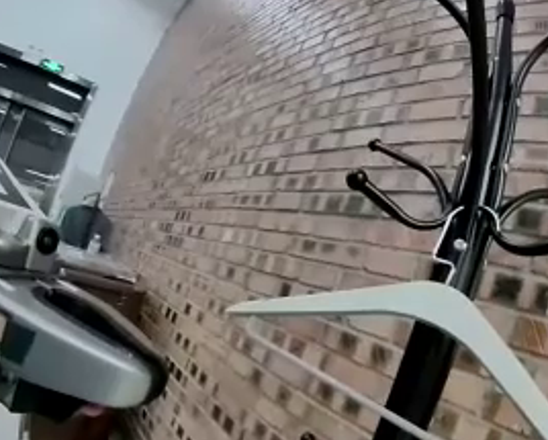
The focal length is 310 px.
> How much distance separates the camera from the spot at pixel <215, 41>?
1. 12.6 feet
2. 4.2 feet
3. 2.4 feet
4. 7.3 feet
4.
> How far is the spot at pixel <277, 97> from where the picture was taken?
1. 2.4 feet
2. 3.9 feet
2.
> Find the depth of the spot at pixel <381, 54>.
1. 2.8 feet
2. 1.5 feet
1.
